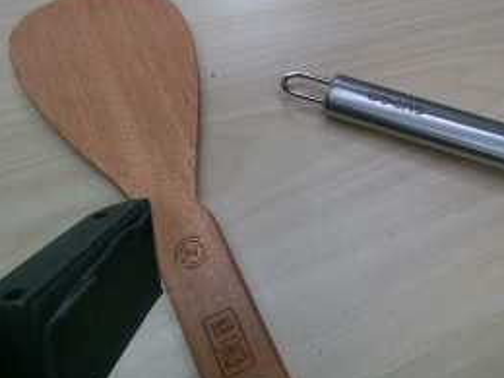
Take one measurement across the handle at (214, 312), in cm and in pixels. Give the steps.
True span ≈ 2.5 cm
Opposite edges: (183, 327), (251, 296)
Span in the image = √((251 − 183)² + (327 − 296)²) = 75 px
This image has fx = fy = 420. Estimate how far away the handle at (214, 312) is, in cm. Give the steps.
Distance = focal length × true span ÷ span in the image = 420 × 2.5 ÷ 75 = 14.0 cm
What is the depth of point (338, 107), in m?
0.186
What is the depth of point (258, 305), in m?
0.151
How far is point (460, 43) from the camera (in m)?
0.228
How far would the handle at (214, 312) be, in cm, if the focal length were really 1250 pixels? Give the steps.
Distance = focal length × true span ÷ span in the image = 1250 × 2.5 ÷ 75 = 41.7 cm
